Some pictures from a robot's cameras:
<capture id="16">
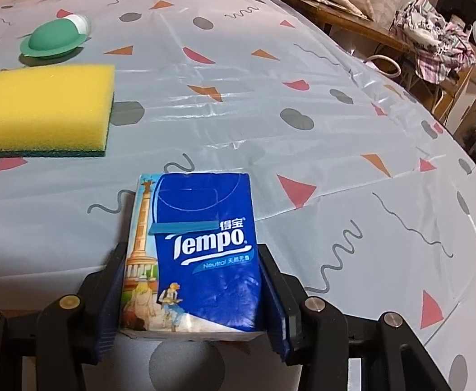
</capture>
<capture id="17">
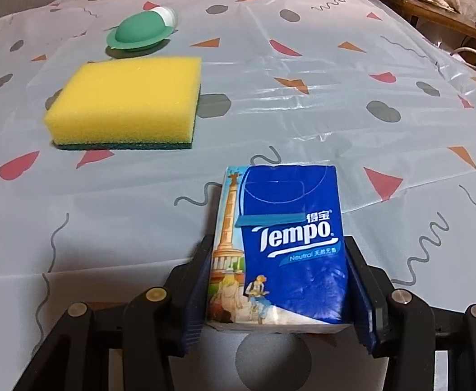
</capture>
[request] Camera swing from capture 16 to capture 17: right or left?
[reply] left
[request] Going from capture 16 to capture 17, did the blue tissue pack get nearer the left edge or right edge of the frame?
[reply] right edge
